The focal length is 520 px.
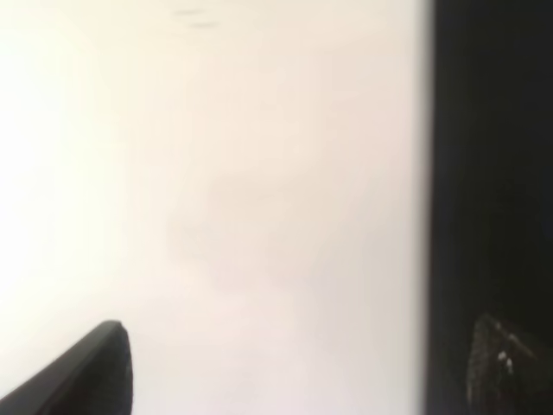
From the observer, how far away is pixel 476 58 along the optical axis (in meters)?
0.241

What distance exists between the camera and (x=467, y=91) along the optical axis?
0.243 meters

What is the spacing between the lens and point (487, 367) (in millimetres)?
113

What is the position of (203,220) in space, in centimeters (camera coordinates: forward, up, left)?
(24.3, -0.4, 3.6)

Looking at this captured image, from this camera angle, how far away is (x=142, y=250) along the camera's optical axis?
0.798ft

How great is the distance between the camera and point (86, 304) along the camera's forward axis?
24.5 centimetres

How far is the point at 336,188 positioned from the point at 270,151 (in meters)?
0.036

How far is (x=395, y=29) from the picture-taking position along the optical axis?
0.799ft

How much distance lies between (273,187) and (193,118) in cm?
4.9

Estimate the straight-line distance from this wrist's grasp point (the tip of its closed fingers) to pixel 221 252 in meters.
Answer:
0.125

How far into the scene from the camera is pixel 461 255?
260mm

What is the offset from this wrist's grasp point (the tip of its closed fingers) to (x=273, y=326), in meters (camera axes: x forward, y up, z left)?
(0.125, -0.025, 0.007)

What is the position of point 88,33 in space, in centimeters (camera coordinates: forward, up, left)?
(23.1, 7.8, 8.4)

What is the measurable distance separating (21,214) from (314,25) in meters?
0.158

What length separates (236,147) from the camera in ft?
0.803

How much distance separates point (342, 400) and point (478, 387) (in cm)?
14.8

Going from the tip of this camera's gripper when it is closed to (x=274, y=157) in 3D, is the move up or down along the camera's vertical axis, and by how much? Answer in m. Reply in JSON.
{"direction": "up", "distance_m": 0.055}

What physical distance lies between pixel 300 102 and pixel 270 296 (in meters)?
0.093

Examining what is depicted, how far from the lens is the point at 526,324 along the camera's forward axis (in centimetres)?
26.6

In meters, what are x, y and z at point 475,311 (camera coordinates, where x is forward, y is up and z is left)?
(0.264, -0.050, -0.097)

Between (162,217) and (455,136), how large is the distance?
0.466ft

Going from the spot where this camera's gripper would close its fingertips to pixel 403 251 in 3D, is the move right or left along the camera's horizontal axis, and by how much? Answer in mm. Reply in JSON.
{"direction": "right", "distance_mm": 55}
